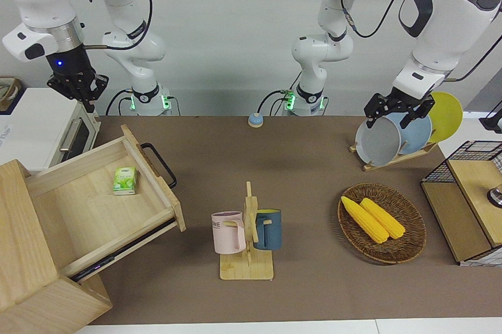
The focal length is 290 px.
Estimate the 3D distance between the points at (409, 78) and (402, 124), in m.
0.22
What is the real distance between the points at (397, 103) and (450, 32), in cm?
19.3
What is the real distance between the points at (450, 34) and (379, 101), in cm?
19.0
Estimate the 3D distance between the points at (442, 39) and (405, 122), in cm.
26.5
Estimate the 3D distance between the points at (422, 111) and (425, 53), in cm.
19.5
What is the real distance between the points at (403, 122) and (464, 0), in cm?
32.9
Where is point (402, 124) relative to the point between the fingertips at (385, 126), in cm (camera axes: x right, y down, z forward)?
4.4, -0.4, -0.7
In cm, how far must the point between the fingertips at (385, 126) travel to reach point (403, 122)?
4.5
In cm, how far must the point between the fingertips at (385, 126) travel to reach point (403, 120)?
4.6
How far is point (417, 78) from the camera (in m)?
0.58
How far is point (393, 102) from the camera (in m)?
0.69
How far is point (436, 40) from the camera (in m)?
0.54
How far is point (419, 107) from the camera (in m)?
0.73
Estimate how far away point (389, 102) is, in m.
0.69
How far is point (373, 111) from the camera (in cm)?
70.8
